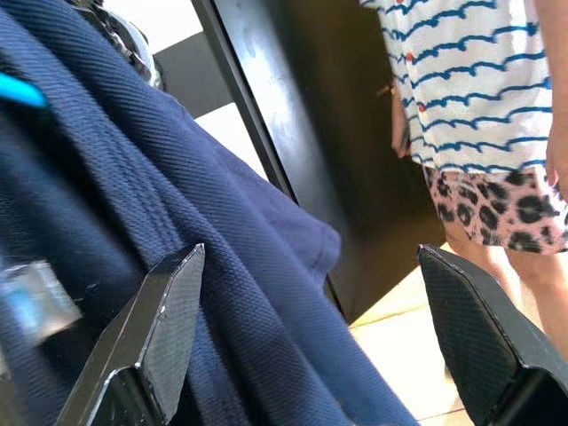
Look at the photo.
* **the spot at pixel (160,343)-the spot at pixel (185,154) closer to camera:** the spot at pixel (160,343)
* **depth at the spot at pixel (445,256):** 98 millimetres
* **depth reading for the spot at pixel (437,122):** 726 millimetres
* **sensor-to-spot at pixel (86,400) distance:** 62 millimetres
